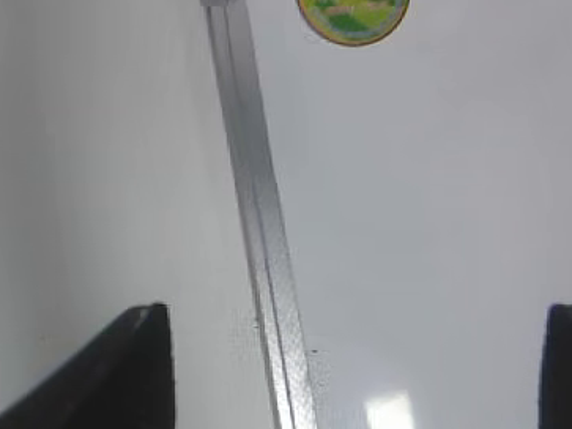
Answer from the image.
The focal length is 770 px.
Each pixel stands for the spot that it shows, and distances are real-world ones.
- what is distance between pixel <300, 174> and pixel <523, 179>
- 11.0 cm
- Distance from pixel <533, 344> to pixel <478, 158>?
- 9.3 cm
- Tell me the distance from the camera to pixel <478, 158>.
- 37.4 cm
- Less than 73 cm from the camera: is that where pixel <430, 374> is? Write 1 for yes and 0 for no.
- 1
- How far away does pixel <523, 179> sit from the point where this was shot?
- 37.5 cm
